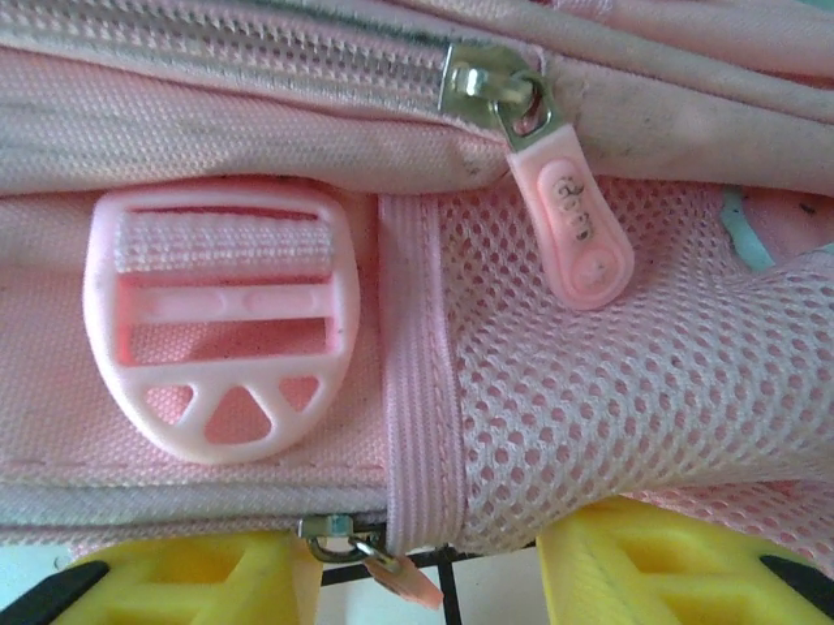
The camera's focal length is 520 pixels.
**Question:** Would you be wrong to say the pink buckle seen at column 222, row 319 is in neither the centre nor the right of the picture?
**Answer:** no

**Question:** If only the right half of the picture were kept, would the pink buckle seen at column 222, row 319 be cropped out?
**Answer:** yes

